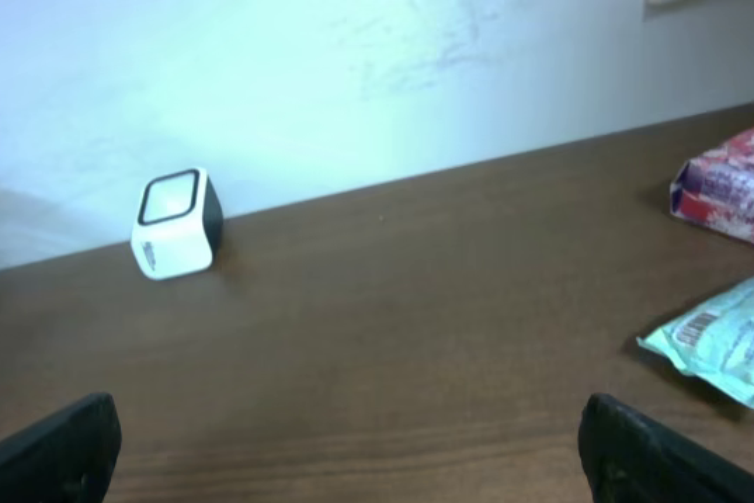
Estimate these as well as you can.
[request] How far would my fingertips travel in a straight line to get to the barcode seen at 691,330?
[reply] about 26.1 centimetres
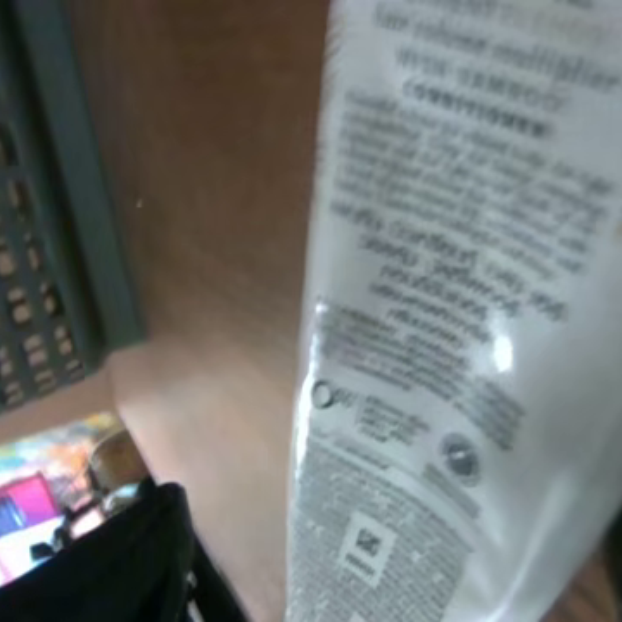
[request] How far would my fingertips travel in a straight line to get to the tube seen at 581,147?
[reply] about 6.6 centimetres
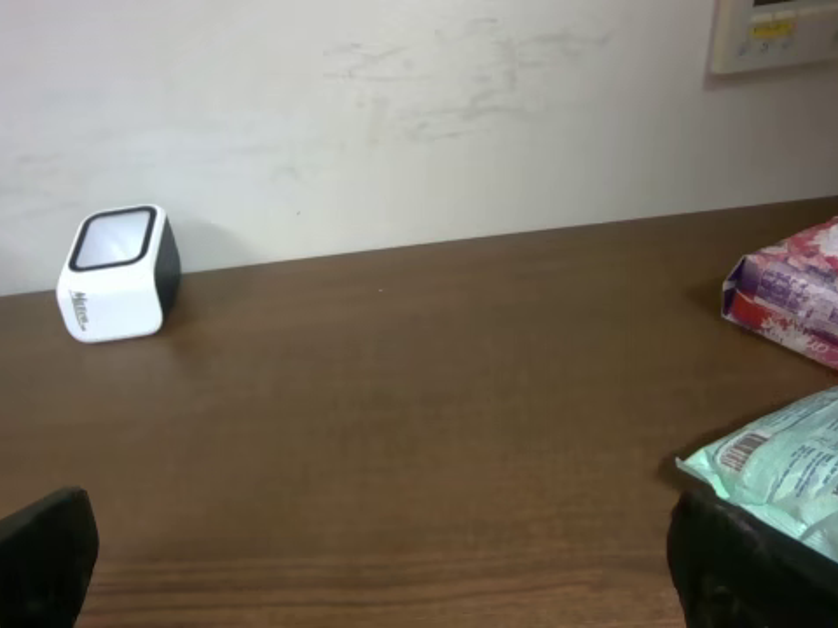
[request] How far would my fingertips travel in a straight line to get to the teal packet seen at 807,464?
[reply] about 25.1 centimetres
